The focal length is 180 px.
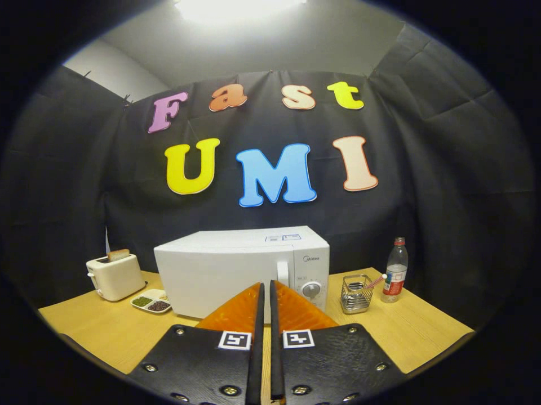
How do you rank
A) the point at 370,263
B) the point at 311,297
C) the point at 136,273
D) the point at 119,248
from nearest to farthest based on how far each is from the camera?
the point at 311,297, the point at 136,273, the point at 370,263, the point at 119,248

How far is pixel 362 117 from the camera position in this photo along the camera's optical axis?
78.0 centimetres

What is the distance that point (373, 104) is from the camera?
2.540 feet

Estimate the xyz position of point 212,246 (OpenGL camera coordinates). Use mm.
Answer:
(-125, -108, -376)

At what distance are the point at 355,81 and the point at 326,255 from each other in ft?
4.00

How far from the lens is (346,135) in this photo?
0.77m

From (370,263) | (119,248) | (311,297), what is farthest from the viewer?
(119,248)

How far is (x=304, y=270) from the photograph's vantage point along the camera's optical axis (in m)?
0.33

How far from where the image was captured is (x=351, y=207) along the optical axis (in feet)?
2.30

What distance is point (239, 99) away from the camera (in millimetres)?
859

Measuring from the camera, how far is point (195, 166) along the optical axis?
2.699 ft

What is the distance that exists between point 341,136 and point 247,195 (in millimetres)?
541

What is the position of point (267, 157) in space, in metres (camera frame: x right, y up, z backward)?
(-0.013, 0.232, -0.799)

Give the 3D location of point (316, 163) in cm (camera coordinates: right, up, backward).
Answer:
(19.8, 19.5, -76.6)

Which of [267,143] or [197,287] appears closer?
[197,287]

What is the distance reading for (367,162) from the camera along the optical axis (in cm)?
72.5

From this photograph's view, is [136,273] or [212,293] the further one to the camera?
[136,273]

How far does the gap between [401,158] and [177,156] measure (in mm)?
1088

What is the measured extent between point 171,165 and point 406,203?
43.99 inches

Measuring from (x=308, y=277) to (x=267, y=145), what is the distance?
2.201 ft

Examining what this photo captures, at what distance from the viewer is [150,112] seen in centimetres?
86.5

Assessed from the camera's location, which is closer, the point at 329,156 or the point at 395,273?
the point at 395,273

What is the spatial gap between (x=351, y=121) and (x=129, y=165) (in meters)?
1.23
